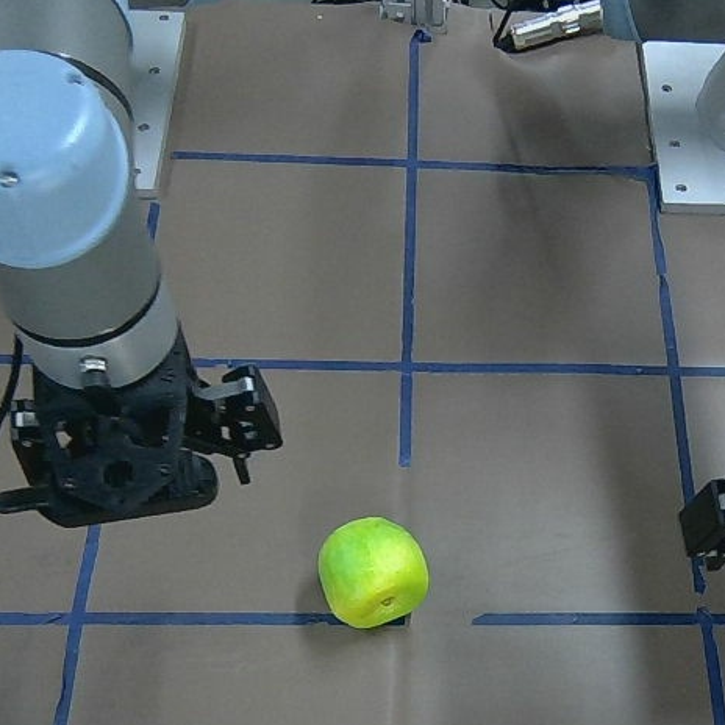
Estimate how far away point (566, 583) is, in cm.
87.1
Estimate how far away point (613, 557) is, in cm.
88.7
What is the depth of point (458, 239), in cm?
104.4
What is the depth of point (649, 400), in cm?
96.6
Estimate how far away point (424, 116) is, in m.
1.13
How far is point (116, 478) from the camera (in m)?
0.54
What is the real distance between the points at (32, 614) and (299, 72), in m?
0.63
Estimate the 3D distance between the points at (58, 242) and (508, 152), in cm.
71.6
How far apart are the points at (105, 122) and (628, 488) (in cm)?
57.4
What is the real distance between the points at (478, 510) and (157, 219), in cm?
43.4
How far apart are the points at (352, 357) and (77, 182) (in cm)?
54.6
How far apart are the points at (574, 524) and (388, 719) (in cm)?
22.1
